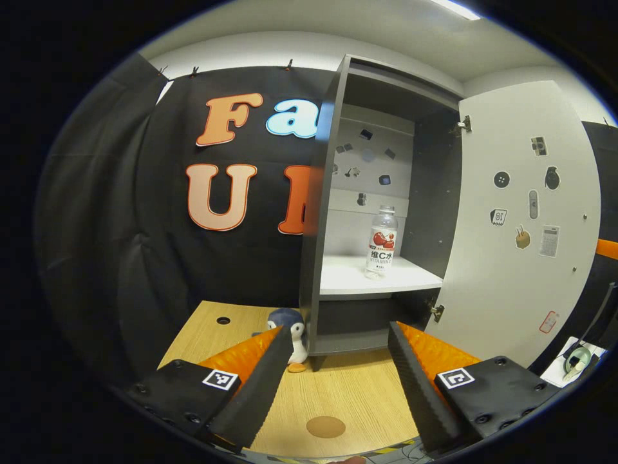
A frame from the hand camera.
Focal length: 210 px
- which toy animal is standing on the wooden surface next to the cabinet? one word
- Penguin
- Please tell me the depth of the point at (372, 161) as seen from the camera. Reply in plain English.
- From where the picture was taken, the point at (372, 161) is about 664 millimetres away.
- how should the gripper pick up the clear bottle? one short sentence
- Grip it around the body with light, even pressure and keep it upright so it doesn't squash or tip.
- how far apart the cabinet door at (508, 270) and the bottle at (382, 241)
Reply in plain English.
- The bottle at (382, 241) lies at a distance from the cabinet door at (508, 270) of about 303 millimetres.
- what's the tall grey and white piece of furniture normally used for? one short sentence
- It's a cabinet, used for storing things on shelves behind a door.
